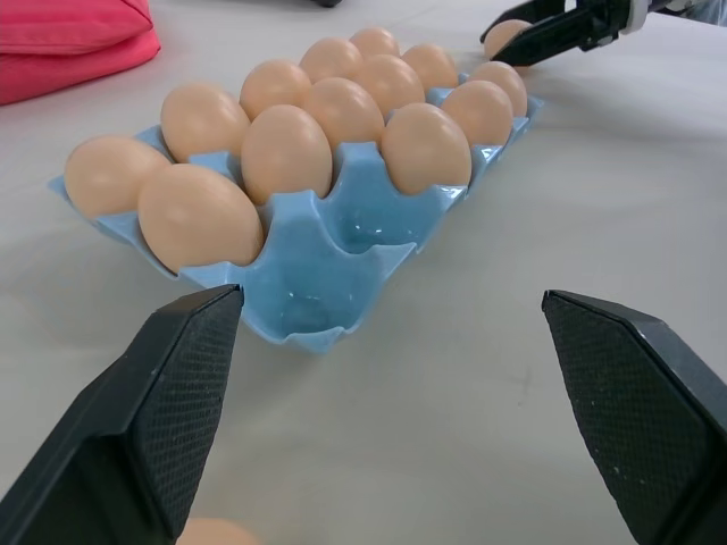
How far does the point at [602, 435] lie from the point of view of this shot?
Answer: 7.8 cm.
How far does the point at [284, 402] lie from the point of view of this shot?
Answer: 14.3 cm.
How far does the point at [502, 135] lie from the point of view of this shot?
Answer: 21.3 cm.
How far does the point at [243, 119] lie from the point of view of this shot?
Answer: 20.7 cm.
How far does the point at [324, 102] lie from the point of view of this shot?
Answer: 19.9 cm.
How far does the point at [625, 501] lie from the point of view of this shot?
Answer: 7.2 cm.
